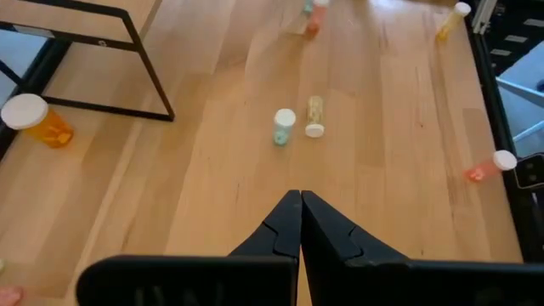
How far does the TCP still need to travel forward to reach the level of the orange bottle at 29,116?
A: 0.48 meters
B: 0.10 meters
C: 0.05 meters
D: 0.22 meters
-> D
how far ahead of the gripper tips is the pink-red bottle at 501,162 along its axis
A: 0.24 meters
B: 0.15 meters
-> A
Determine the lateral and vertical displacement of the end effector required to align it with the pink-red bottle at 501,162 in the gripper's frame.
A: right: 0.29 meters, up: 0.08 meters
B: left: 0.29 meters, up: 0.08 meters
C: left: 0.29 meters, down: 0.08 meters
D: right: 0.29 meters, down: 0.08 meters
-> D
